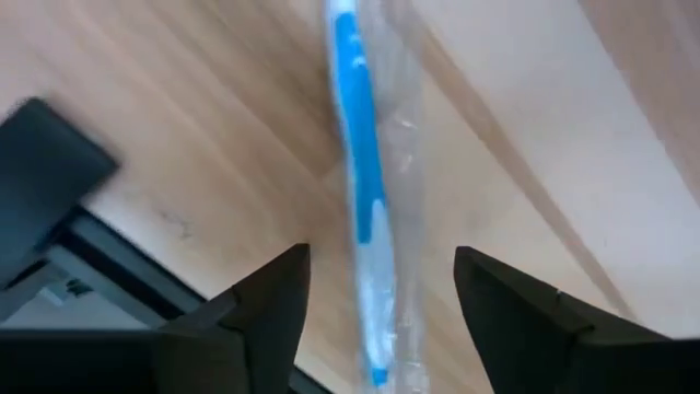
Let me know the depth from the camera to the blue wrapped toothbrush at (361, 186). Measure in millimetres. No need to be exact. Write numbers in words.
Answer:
Ninety-six millimetres
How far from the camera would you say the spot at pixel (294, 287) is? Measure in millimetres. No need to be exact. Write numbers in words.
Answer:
Eighty-seven millimetres
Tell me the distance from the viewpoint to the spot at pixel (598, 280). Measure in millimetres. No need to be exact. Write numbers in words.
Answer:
One hundred twenty-three millimetres
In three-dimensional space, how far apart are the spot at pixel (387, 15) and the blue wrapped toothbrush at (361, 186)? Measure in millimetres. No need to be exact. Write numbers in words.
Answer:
Forty-four millimetres
